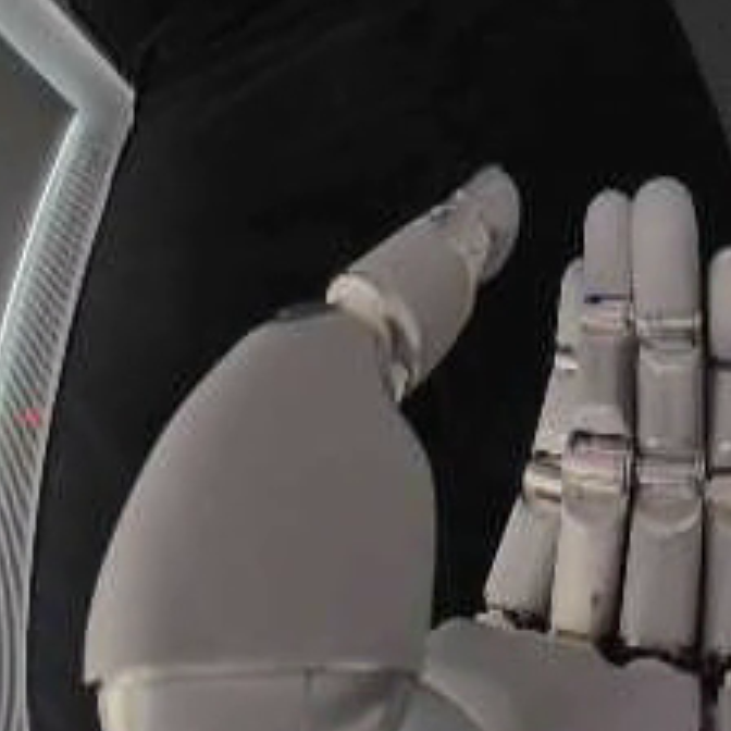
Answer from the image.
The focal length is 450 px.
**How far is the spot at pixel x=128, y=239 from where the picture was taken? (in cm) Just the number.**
136.5

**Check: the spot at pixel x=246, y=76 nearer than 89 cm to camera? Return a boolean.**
False

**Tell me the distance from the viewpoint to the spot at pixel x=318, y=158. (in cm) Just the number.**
99.0

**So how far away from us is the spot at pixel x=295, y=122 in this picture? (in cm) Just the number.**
106.9

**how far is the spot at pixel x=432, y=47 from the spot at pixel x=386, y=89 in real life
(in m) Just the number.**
0.132

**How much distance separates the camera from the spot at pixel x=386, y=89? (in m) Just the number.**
0.945

